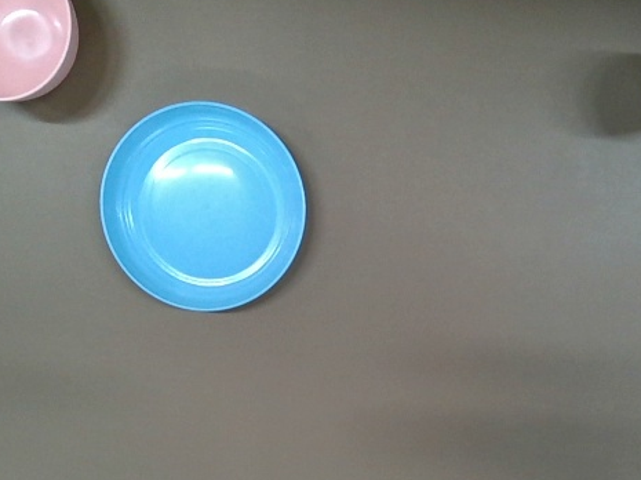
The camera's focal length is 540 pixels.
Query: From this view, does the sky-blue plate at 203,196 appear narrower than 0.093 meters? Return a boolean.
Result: false
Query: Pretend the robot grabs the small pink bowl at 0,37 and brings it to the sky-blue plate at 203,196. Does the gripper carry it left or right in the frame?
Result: right
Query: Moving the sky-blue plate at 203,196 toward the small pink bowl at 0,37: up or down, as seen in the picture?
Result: up
